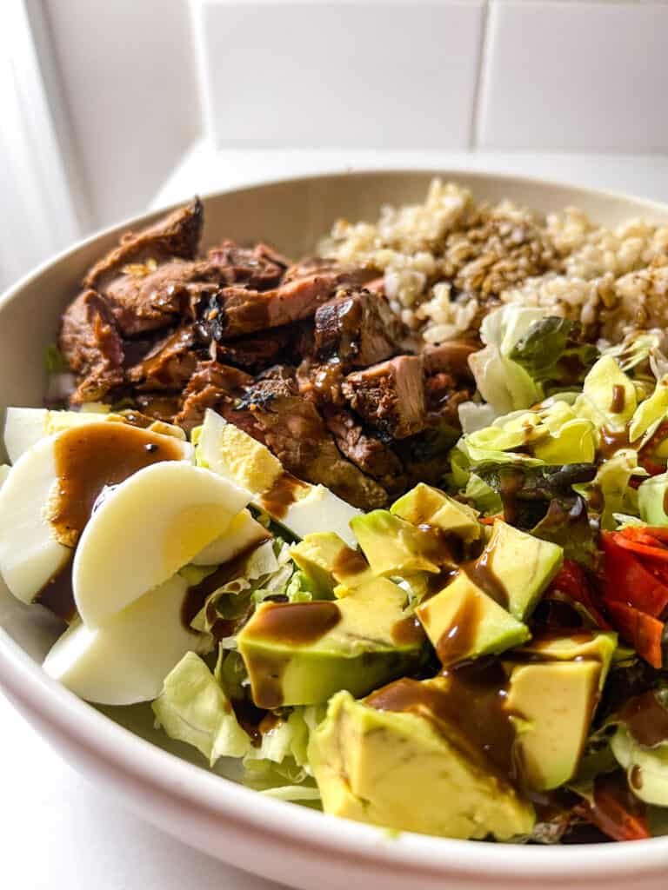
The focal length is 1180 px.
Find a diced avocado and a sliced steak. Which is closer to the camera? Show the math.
Diced avocado: pixel (410, 774), depth: about 20.2 cm
Sliced steak: pixel (301, 441), depth: about 28.7 cm
Compare the depths: 20.2 < 28.7
Closer: diced avocado
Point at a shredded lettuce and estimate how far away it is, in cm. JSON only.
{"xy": [199, 712], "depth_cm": 23.3}
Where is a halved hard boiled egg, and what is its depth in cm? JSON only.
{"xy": [149, 534], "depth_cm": 24.1}
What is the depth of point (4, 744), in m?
0.255
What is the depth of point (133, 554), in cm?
24.0
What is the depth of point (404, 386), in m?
0.293
